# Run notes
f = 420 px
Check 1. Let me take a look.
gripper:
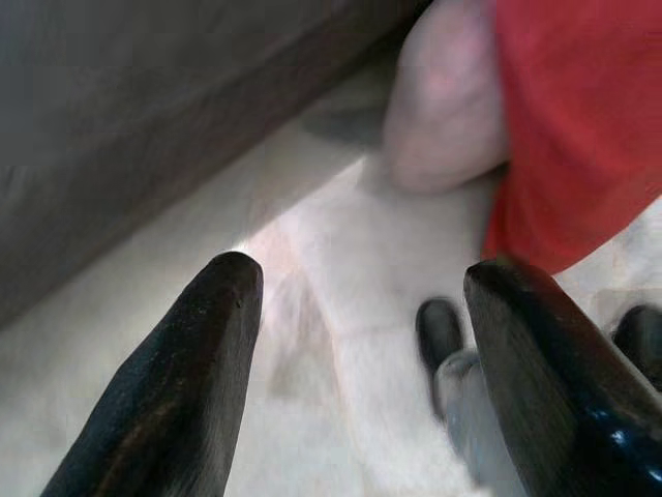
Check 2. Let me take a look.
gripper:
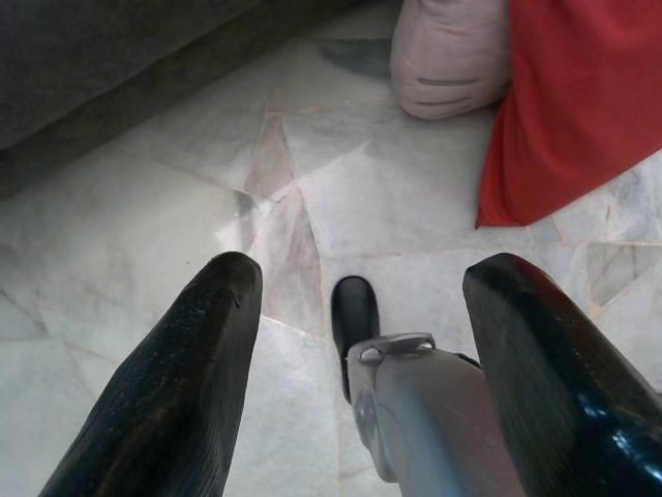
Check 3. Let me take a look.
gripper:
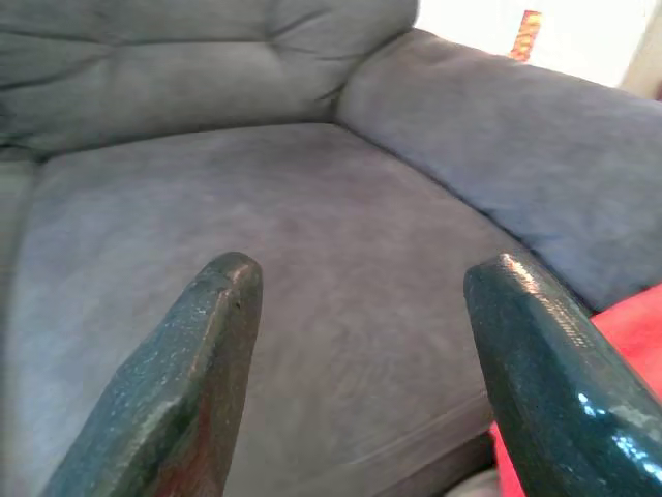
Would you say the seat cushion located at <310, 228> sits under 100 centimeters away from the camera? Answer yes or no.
Yes.
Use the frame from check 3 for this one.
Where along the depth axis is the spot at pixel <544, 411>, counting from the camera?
6.3 centimeters.
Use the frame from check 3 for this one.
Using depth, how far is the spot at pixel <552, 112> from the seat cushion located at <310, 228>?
32.9 centimeters.
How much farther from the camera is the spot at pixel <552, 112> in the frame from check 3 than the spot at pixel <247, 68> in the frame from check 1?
20.0 centimeters.
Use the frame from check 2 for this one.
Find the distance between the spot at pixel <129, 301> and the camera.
65.2 centimeters.
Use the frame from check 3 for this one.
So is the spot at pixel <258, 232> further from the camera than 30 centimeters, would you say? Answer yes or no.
Yes.
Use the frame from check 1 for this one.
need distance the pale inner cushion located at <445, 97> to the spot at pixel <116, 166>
26.4 centimeters.
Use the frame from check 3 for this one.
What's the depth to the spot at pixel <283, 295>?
36.2 centimeters.
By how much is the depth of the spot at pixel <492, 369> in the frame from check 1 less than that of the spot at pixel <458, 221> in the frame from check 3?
38.8 centimeters.
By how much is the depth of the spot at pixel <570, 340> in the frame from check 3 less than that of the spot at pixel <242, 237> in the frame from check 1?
59.6 centimeters.
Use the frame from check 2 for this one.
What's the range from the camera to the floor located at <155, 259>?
65.7 centimeters.
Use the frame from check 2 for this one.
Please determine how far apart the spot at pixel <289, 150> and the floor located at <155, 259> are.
27.0 centimeters.
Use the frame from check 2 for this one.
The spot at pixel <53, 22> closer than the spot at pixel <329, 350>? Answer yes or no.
Yes.
